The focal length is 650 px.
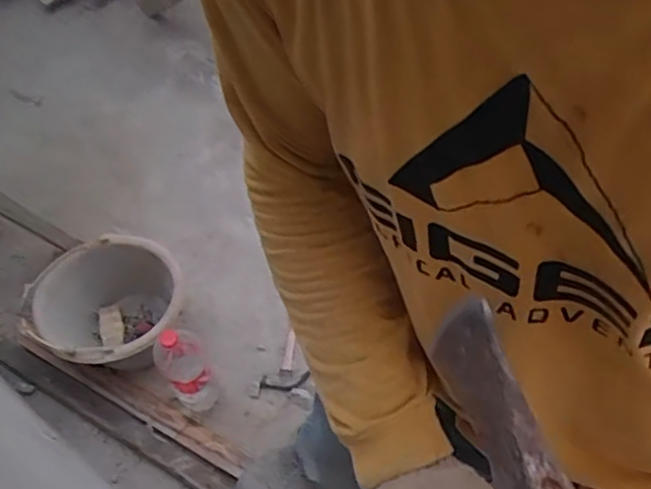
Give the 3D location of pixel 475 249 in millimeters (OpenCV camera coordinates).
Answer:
(75, 3, 326)

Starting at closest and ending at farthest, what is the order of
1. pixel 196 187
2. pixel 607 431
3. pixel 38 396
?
pixel 607 431 < pixel 38 396 < pixel 196 187

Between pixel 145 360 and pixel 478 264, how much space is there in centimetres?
116.3

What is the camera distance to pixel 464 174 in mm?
284

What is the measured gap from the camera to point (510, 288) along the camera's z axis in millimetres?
323

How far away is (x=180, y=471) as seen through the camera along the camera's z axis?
1236 millimetres

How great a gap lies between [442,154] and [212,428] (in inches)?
43.98

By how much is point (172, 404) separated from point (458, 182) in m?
1.144

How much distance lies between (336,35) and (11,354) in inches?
53.83

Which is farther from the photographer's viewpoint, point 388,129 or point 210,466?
point 210,466

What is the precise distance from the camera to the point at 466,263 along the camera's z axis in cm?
33.6

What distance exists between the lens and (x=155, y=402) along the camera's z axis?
51.69 inches

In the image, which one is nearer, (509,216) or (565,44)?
(565,44)

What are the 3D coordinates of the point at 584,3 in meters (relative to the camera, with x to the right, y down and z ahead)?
(0.078, -0.073, 0.196)

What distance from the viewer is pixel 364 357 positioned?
0.452 meters

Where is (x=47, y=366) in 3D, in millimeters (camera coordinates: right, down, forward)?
(-601, 264, 1407)

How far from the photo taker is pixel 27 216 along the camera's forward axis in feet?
4.244

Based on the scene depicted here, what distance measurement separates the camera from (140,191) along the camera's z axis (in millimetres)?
1618

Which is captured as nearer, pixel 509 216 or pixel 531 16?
pixel 531 16

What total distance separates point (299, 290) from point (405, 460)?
5.39 inches

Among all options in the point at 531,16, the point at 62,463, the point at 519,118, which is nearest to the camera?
the point at 531,16

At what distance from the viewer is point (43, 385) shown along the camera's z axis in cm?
137.2
